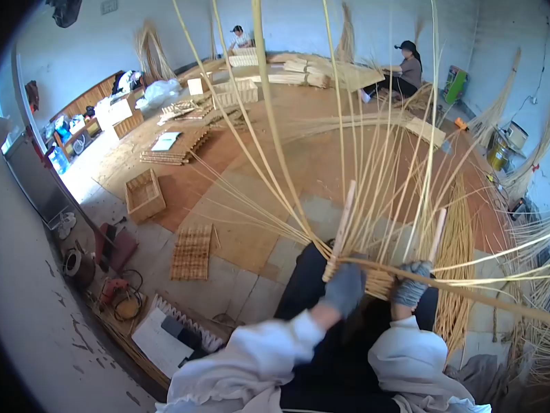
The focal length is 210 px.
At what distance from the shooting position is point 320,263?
1.597 ft

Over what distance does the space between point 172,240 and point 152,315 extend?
60.7cm

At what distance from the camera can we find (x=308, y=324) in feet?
1.07

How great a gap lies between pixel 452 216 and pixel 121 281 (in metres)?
2.20

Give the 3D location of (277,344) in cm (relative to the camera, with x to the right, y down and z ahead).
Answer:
(-0.2, 23.0, 29.9)

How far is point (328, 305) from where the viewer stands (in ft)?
1.14

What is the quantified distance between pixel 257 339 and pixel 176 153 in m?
1.67

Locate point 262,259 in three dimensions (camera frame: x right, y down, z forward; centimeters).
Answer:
(-6.7, 26.6, 104.5)

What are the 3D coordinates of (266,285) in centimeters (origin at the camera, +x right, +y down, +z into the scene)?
(-4.7, 37.3, 95.9)

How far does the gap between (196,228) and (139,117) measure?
239.4 cm

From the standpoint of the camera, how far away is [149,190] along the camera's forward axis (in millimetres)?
1478

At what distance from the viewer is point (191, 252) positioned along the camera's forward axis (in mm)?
1092

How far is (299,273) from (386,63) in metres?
3.02

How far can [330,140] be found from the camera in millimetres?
1733

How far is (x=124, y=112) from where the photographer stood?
6.851ft

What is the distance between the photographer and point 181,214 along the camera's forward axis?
1284 millimetres

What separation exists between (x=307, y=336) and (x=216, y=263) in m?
0.83

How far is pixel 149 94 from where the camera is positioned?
9.902 feet
